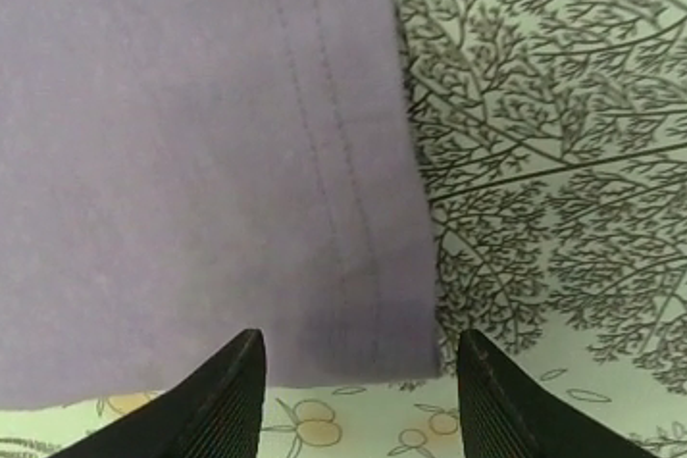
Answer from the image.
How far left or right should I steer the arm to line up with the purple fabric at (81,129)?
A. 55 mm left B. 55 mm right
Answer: A
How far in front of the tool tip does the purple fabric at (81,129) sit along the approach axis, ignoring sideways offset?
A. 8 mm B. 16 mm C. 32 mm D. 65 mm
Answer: C
